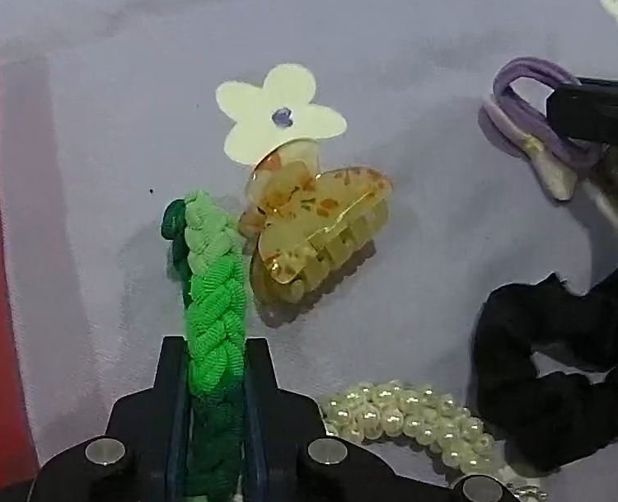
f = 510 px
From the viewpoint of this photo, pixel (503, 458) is 0.129 meters away.
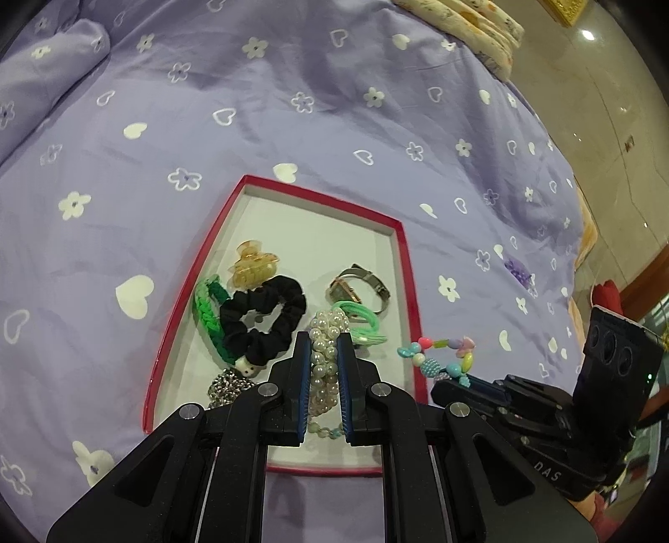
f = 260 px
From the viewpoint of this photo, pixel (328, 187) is 0.358 meters away.
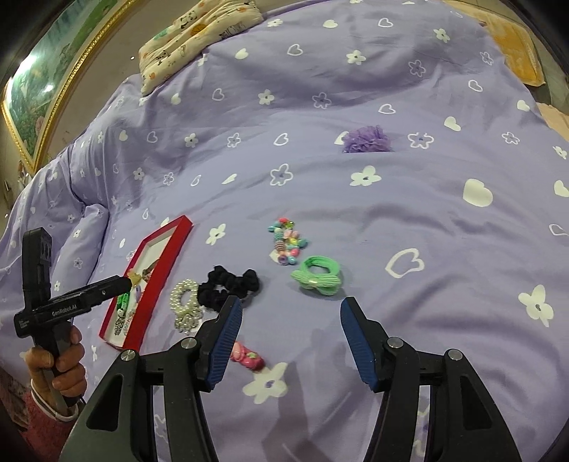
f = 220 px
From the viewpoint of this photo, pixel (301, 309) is 0.195 meters away.
